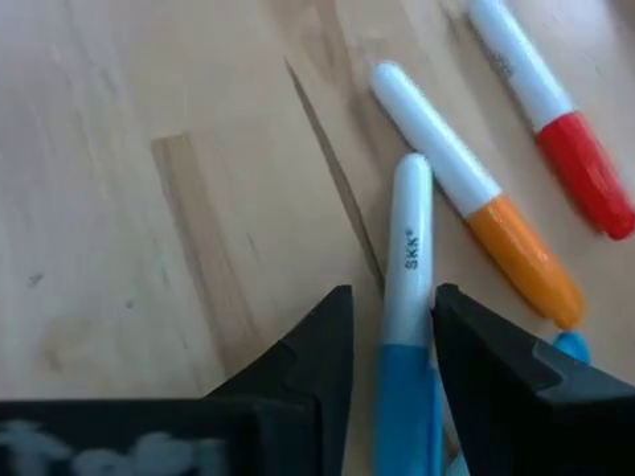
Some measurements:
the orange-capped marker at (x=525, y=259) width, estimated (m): 0.012
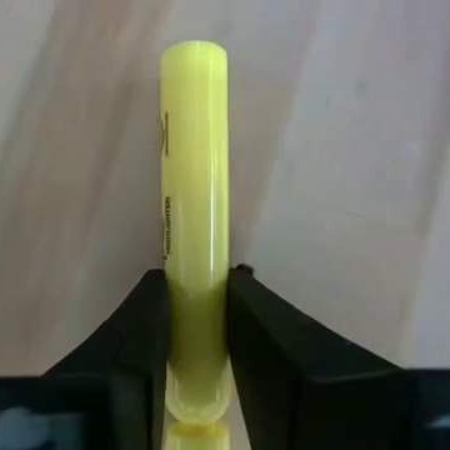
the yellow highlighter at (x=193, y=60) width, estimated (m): 0.016
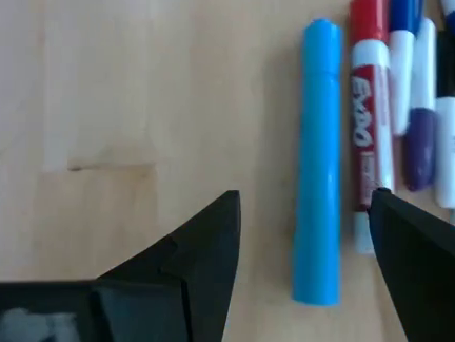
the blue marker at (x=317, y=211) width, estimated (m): 0.015
